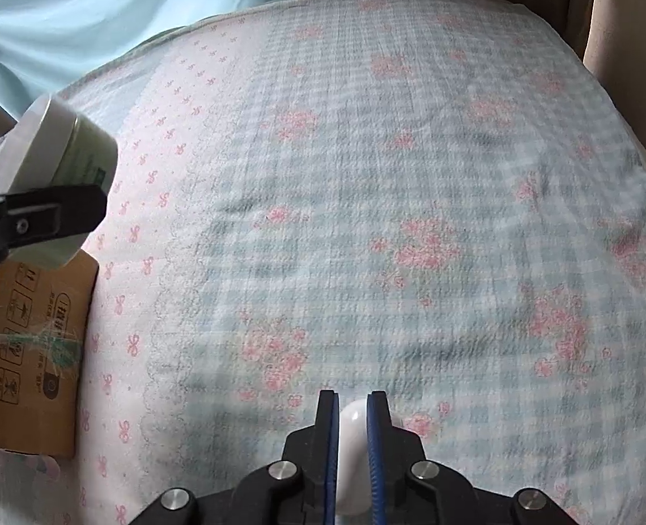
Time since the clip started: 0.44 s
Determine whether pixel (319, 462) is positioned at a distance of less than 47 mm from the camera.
Nope

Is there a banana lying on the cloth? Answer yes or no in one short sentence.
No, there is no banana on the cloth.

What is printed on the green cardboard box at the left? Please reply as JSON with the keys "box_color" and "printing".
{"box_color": "brown, not green", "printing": "dark symbols and markings"}

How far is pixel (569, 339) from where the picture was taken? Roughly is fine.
About 166 mm

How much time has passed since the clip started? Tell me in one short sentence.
0.44 s have passed since the clip started.

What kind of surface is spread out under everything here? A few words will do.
A checked, floral-patterned cloth

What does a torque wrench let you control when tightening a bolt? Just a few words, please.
How tightly it is turned

